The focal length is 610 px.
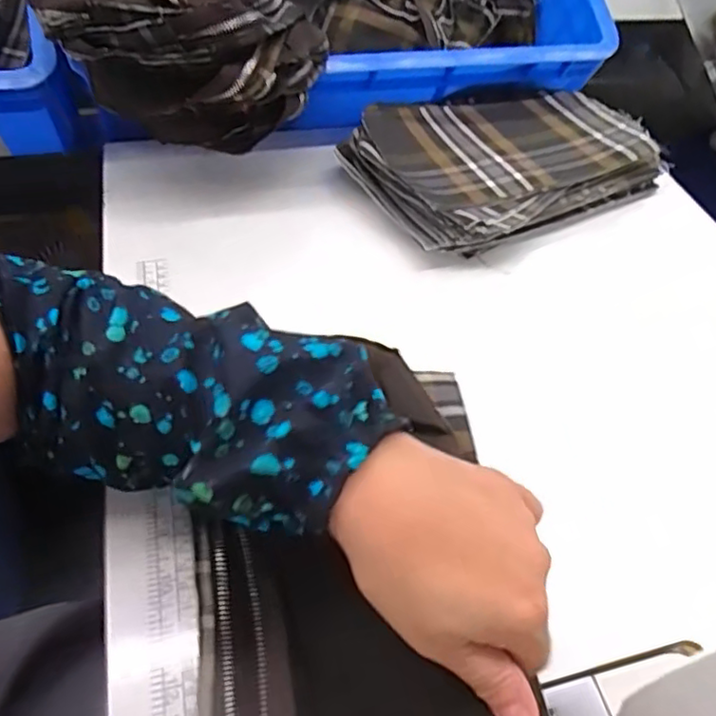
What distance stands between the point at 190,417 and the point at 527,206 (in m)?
0.34

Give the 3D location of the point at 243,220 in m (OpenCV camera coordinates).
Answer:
(-0.096, -0.116, 0.517)

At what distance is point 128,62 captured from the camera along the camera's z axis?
0.44 m

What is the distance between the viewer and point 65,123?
1.787 ft

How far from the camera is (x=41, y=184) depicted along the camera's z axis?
1.918 ft

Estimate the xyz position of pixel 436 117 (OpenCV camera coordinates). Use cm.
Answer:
(7.5, -22.9, 58.2)

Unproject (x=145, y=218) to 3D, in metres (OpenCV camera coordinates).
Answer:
(-0.175, -0.115, 0.507)

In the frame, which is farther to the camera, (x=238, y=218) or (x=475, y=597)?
(x=238, y=218)

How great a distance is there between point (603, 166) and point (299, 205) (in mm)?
274

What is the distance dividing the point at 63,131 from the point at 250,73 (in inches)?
8.25

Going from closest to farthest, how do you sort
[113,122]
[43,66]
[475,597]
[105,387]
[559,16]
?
[475,597] → [105,387] → [43,66] → [113,122] → [559,16]

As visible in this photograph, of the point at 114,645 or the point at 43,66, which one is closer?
the point at 114,645

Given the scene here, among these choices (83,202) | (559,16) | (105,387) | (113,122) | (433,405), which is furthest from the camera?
(559,16)

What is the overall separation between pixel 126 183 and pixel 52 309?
0.901ft

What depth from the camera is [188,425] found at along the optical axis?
28.4cm

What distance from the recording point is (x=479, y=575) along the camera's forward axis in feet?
0.82

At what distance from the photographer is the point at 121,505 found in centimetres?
34.6

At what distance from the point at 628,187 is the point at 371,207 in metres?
0.24

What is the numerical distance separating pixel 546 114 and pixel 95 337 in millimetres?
497

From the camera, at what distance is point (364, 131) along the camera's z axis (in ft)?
1.76

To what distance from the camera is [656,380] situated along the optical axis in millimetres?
612

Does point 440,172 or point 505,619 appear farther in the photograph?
point 440,172

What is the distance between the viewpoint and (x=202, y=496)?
247 millimetres
